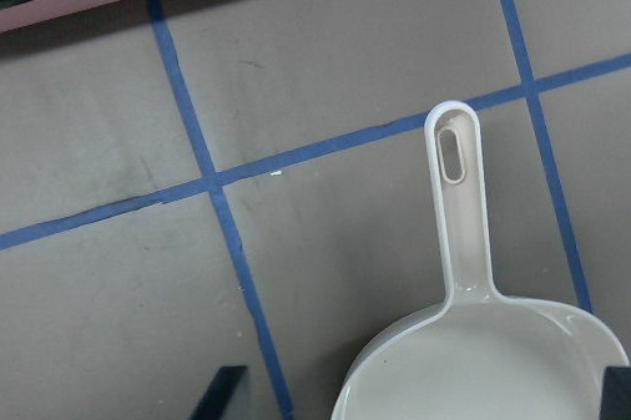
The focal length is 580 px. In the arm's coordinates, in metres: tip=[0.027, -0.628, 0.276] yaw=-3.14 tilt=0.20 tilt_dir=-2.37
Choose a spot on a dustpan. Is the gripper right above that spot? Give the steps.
Dustpan: pixel (469, 400)
Where the gripper would land: (355, 275)
Error right in the picture: about 0.084 m
Error up in the picture: about -0.096 m
Picture right, in the arm's axes = (cos(yaw), sin(yaw)) = (cos(-3.14), sin(-3.14)) = (-1.000, -0.002)
Picture up, in the arm's axes = (-sin(yaw), cos(yaw)) = (0.002, -1.000)
Move = error right * picture right + error up * picture up = 0.084 * (-1.000, -0.002) + (-0.096) * (0.002, -1.000) = (-0.084, 0.096) m
New position = tip + move = (0.027, -0.628) + (-0.084, 0.096) = (-0.057, -0.532) m
Distance to move = sqrt((-0.084)^2 + 0.096^2) = 0.128 m
Lined up (within 0.02 m)? 0.128 >= 0.02, so no
